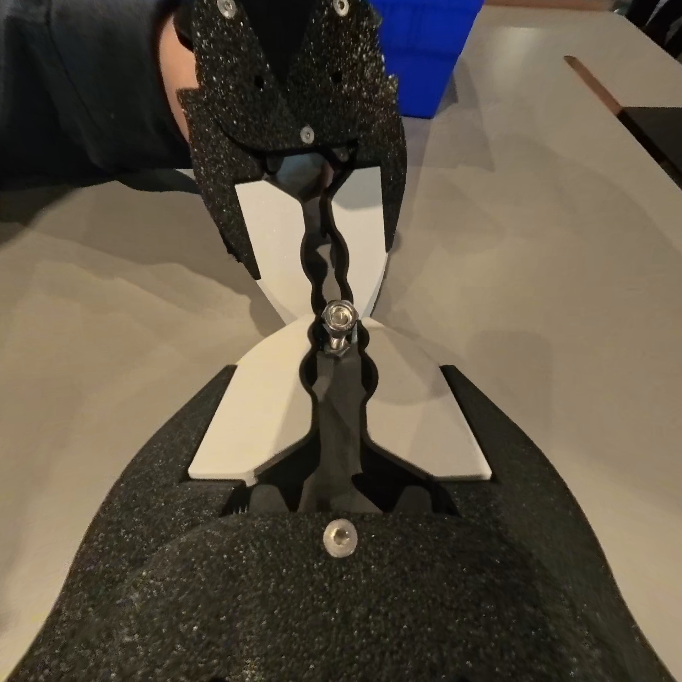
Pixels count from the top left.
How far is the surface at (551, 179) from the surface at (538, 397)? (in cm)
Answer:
22.0
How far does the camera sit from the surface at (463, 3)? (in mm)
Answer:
213
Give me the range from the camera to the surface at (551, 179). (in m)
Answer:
0.267
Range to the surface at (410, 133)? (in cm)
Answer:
28.1
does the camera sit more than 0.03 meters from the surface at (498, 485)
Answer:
yes
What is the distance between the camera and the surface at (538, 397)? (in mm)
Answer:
175
